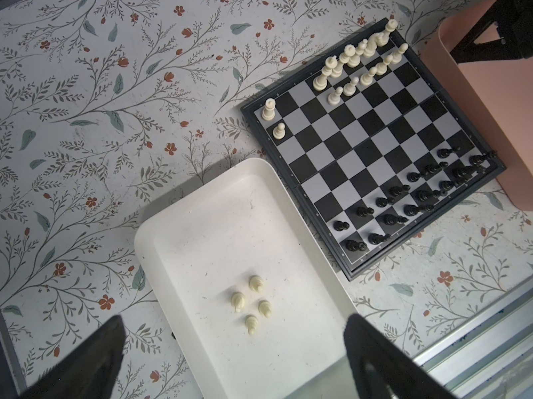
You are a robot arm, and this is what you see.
[request] What's the approach distance from the fingertips to the white tray at [233, 233]?
(A) 316 mm (B) 109 mm (C) 185 mm (D) 540 mm
[reply] C
[request] How much reach is still needed along the approach axis to get level with the black pawn at [339, 225]?
(A) 93 mm (B) 50 mm (C) 172 mm (D) 27 mm
[reply] C
[request] The black pawn at [339, 225] — left of the gripper or not?
(A) Yes (B) No
[reply] B
[request] With a tolerance of 50 mm, is the gripper pointed at the white tray at [233, 233]?
(A) Yes (B) No
[reply] B
[request] How far away along the pointing direction is the board at [351, 148] from the gripper fingertips?
(A) 227 mm (B) 137 mm (C) 50 mm (D) 83 mm
[reply] A
[request] Tell me how to nudge the arm so it's aiming right at the board at [351, 148].
(A) left 156 mm; up 12 mm (B) right 156 mm; up 12 mm
[reply] B
